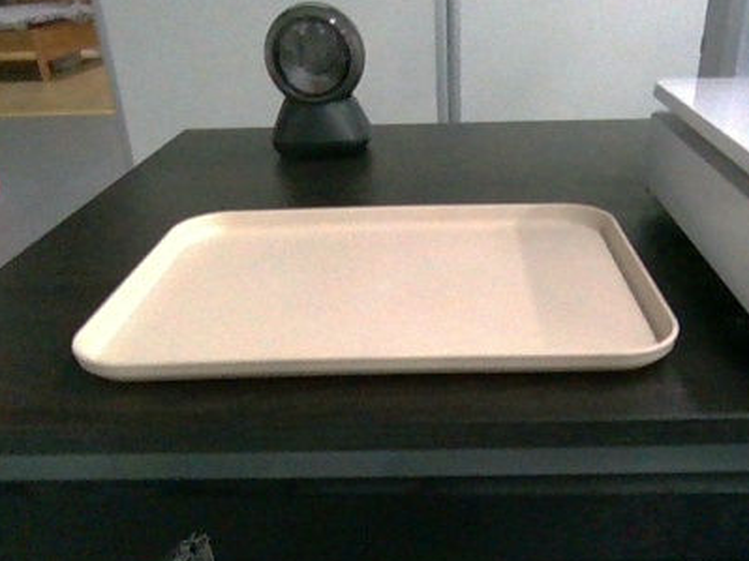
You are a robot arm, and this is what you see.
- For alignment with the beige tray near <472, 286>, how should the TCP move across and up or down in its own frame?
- 0.6 cm to the right and 11.4 cm down
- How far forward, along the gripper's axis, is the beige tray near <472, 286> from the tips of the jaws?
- 34.6 cm
